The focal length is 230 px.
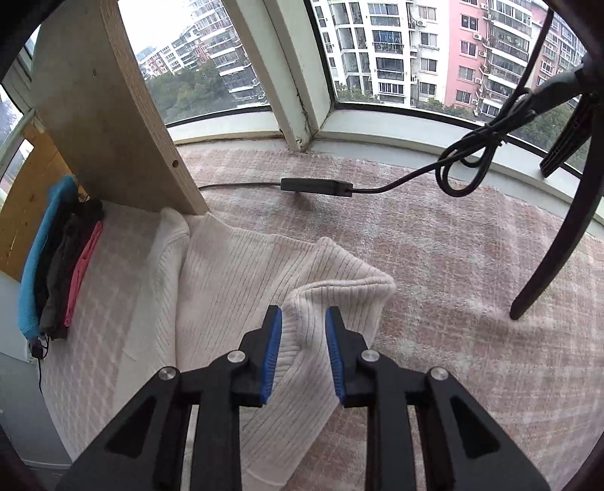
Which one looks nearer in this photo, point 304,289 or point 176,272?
point 304,289

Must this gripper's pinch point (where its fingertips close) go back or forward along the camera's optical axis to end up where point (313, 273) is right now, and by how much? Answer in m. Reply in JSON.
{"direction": "forward", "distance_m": 0.024}

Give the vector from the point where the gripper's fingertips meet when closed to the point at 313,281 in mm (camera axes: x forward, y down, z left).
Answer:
(22, -16, -6)

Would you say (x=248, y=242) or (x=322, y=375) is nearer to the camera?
(x=322, y=375)

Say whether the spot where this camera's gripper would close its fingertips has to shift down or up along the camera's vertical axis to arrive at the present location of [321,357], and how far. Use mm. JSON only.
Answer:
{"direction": "down", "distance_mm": 27}

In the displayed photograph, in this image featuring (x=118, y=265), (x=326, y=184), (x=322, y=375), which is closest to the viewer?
(x=322, y=375)

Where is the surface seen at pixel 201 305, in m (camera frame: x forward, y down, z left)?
(0.168, 0.045, 0.081)

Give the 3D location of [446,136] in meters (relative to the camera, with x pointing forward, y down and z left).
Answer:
(0.192, -0.121, -0.155)

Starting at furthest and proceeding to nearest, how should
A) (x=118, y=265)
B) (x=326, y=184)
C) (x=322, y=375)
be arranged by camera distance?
(x=118, y=265)
(x=326, y=184)
(x=322, y=375)

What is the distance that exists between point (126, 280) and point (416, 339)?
0.28 m

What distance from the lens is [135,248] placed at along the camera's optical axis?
0.22 metres

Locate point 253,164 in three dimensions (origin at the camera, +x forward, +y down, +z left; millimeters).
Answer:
(230, -89, 53)

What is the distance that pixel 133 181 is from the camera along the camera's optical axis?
214 millimetres

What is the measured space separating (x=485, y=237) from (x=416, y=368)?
0.370ft

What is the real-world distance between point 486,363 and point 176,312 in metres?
0.24

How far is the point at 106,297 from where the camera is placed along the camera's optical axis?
0.20 meters

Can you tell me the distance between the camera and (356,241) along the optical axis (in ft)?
0.54

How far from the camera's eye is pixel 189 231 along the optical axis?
20.3cm

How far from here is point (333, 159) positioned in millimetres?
207

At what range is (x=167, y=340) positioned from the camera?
0.15 metres

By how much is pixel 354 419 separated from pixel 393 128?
0.854 ft

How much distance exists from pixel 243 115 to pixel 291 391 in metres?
0.32

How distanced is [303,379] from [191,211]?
188mm

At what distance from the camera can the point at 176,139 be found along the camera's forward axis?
295 mm

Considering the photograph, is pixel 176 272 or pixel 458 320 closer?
pixel 458 320

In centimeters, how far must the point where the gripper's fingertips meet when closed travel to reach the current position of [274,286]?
3.9

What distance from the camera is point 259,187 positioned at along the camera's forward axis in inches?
8.32
